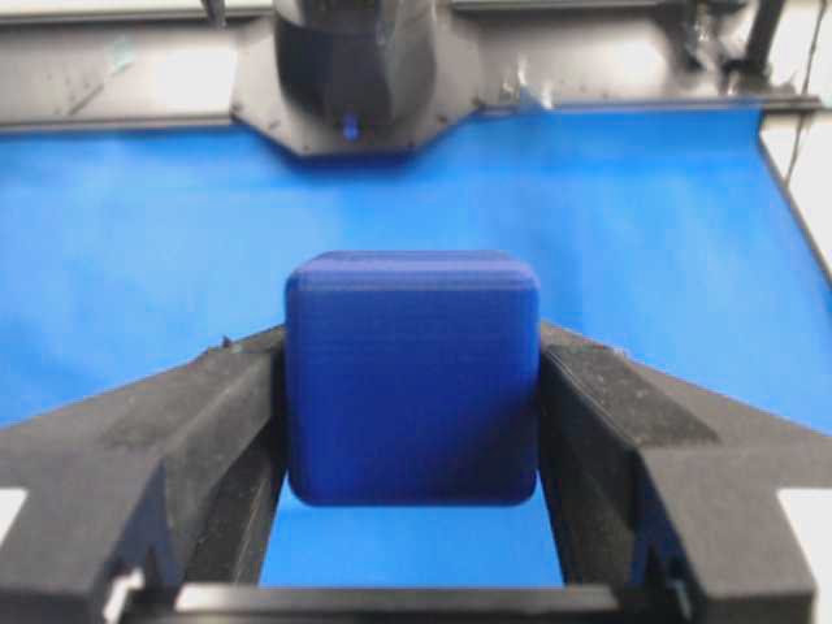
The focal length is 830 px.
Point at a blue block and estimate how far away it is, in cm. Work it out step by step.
Pixel: (414, 345)
Opposite edges: (286, 377), (536, 377)
Size in the image = 536 - 286 = 250 px
Actual size ≈ 4.1 cm
Distance = focal length × actual size / size in the image = 830 × 4.1 / 250 = 13.6 cm
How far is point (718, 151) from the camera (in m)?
0.625
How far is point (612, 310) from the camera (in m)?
0.522
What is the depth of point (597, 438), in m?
0.109
